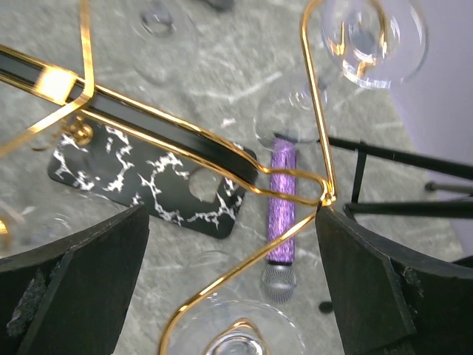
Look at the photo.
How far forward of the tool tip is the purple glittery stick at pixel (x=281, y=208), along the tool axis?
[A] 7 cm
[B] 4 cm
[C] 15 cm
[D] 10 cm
C
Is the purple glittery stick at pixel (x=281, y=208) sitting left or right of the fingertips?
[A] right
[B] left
A
